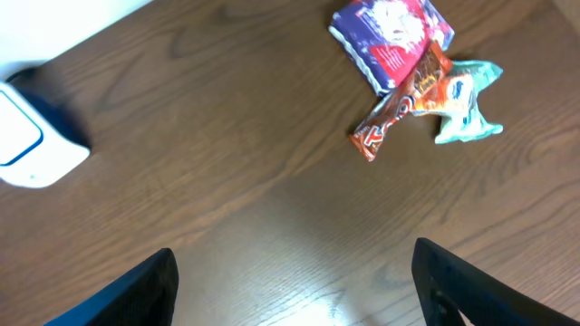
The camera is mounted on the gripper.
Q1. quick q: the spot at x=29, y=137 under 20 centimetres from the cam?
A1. no

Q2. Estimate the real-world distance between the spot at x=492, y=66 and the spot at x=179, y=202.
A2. 48.6 centimetres

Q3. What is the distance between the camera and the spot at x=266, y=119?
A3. 44.6 centimetres

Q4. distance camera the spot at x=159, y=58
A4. 45.2 centimetres

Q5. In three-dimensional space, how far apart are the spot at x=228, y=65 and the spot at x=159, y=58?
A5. 10.9 centimetres

